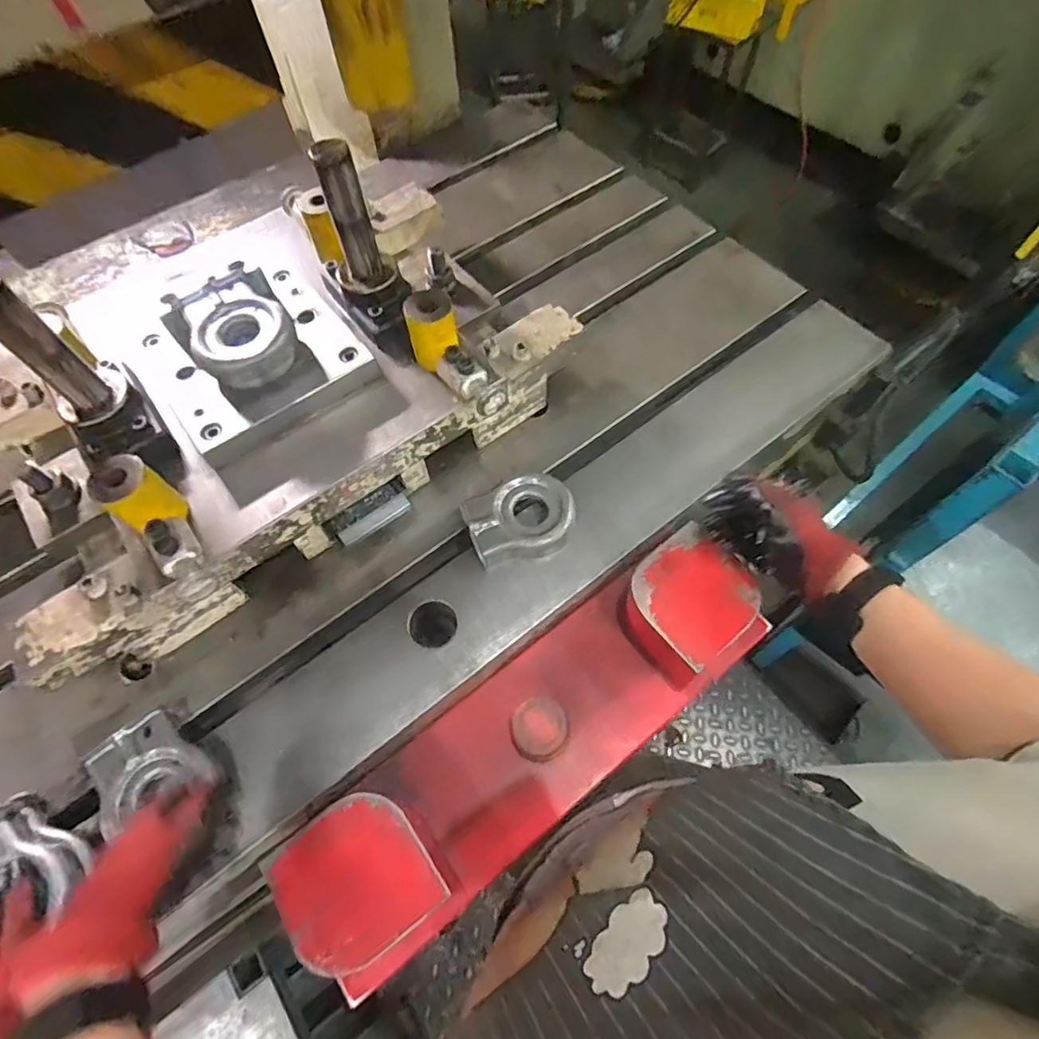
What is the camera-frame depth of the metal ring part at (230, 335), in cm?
60.6
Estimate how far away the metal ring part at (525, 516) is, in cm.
63.1
